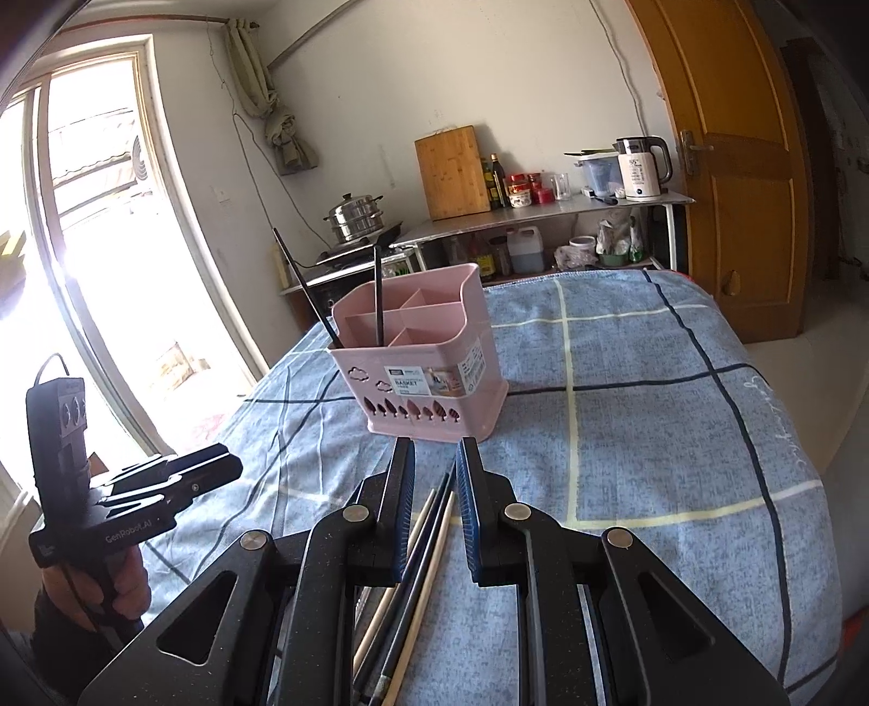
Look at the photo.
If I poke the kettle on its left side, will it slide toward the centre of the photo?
no

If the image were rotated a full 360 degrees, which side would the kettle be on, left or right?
right

